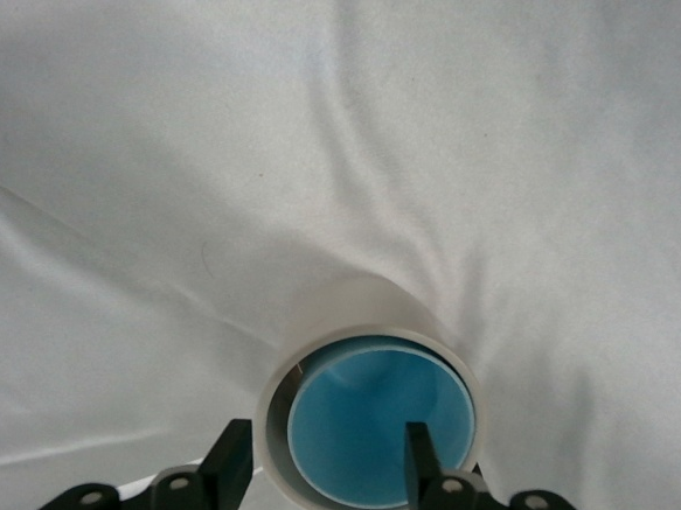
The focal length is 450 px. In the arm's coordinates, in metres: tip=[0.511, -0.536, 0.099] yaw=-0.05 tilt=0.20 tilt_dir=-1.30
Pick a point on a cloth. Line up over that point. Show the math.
Cloth: pixel (193, 162)
Where the gripper would land: (326, 344)
Gap right in the image ~ -0.064 m
Gap up in the image ~ 0.104 m
Image right, in the arm's axes = (cos(yaw), sin(yaw)) = (cos(-0.05), sin(-0.05)) = (0.999, -0.050)
Image up, in the arm's axes = (-sin(yaw), cos(yaw)) = (0.050, 0.999)
Move = gap right * image right + gap up * image up = -0.064 * (0.999, -0.050) + 0.104 * (0.050, 0.999) = (-0.059, 0.107) m
Goal = tip + move = (0.511, -0.536) + (-0.059, 0.107) = (0.452, -0.429) m
Distance to move = sqrt((-0.059)**2 + 0.107**2) = 0.122 m
Lined up before the move (within 0.02 m)? 0.122 >= 0.02, so no
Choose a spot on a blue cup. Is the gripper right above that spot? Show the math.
Blue cup: pixel (367, 385)
Where the gripper would land: (326, 344)
Gap right in the image ~ 0.021 m
Gap up in the image ~ -0.018 m
Image right, in the arm's axes = (cos(yaw), sin(yaw)) = (cos(-0.05), sin(-0.05)) = (0.999, -0.050)
Image up, in the arm's axes = (-sin(yaw), cos(yaw)) = (0.050, 0.999)
Move = gap right * image right + gap up * image up = 0.021 * (0.999, -0.050) + (-0.018) * (0.050, 0.999) = (0.020, -0.019) m
Goal = tip + move = (0.511, -0.536) + (0.020, -0.019) = (0.531, -0.555) m
Distance to move = sqrt(0.020**2 + (-0.019)**2) = 0.028 m
Lined up (within 0.02 m)? 0.028 >= 0.02, so no
